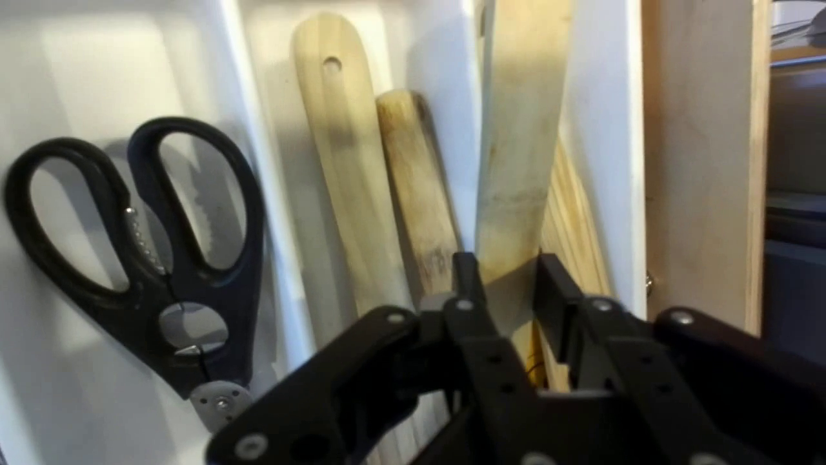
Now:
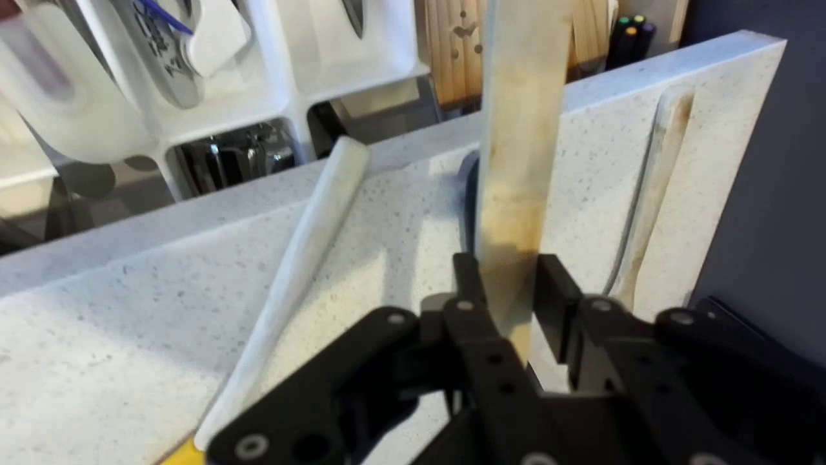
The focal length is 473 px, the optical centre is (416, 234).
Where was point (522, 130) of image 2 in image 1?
moved
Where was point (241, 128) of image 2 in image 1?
out of view
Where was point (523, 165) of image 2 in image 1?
moved
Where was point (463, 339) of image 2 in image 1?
on the gripper
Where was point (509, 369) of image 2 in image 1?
on the gripper
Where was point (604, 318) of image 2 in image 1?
on the gripper
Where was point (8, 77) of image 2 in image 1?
out of view
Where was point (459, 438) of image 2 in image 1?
on the gripper
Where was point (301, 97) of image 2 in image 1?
out of view
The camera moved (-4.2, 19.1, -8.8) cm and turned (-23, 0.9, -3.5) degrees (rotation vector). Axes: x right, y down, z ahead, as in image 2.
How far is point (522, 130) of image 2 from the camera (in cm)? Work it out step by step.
Match in image 1: it moved, so can't triangulate
Estimated depth ≈ 14.6 cm
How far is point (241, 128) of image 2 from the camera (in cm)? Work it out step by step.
Match in image 1: out of view, so can't triangulate
Estimated depth ≈ 34.1 cm
